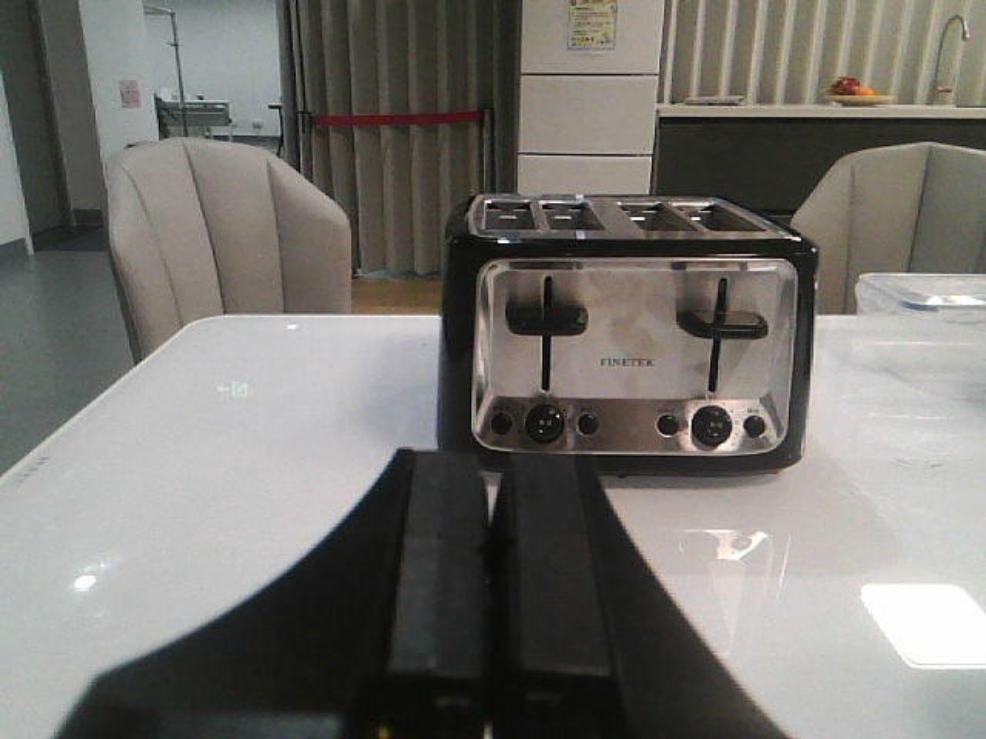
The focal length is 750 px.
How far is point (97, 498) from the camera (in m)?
0.514
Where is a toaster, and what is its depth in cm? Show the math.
Pixel: (632, 331)
Edges: (442, 328), (810, 340)
Size in pixels = √((810 − 442)² + (340 − 328)²) = 368 px
True size ≈ 24.6 cm
Depth = focal length × true size / size in pixels = 750 × 24.6 / 368 = 50.1 cm
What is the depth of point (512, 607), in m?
0.080
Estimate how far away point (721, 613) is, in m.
0.405
